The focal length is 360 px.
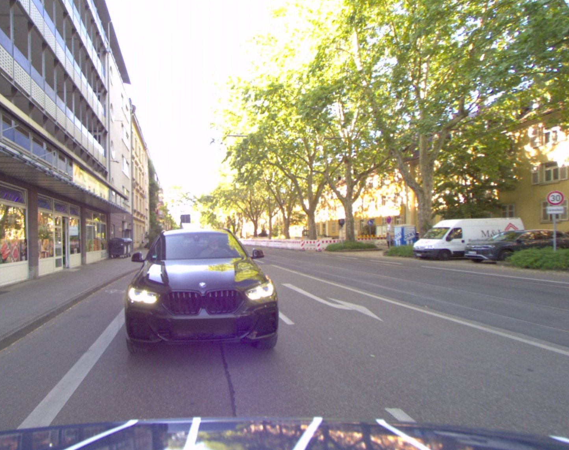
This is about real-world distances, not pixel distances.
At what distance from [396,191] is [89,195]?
43745 millimetres

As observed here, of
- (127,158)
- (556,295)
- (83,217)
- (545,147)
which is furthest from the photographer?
(545,147)

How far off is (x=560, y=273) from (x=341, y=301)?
1160 centimetres

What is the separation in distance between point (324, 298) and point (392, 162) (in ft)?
120

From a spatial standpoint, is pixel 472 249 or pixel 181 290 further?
pixel 472 249

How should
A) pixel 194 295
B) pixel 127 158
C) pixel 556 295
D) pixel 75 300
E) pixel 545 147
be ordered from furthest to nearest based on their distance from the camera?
pixel 545 147
pixel 127 158
pixel 556 295
pixel 75 300
pixel 194 295

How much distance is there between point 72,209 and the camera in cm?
1530

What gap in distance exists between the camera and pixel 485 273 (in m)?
16.6

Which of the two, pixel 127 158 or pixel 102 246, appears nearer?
pixel 102 246

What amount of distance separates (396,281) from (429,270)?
489 cm

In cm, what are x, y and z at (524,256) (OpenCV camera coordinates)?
(981, 145, 1853)

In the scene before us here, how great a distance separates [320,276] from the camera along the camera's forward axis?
14525mm

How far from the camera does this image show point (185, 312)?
409cm

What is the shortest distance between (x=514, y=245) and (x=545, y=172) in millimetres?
16567

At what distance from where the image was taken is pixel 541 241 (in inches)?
817

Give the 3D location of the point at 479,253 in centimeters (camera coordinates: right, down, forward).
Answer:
(918, 148, 2091)

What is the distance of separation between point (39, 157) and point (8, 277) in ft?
15.2

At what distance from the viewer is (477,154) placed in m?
36.4

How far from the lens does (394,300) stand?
30.9 ft

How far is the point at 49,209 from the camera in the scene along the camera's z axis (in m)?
12.3

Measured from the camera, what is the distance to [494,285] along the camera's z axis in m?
12.5

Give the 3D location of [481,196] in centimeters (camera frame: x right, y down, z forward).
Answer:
(1510, -221, 3426)

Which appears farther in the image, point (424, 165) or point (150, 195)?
point (150, 195)
